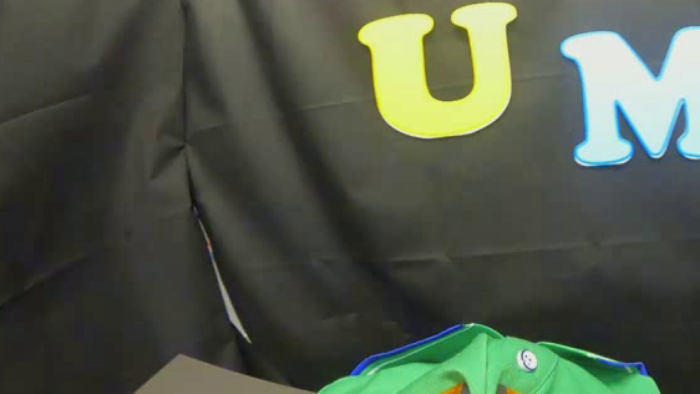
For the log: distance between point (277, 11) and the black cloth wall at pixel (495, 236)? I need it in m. Roughly 0.755 m
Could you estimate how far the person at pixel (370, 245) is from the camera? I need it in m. I can't answer that: there isn't a person in the photo.
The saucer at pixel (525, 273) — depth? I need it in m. I can't find the saucer in this picture.
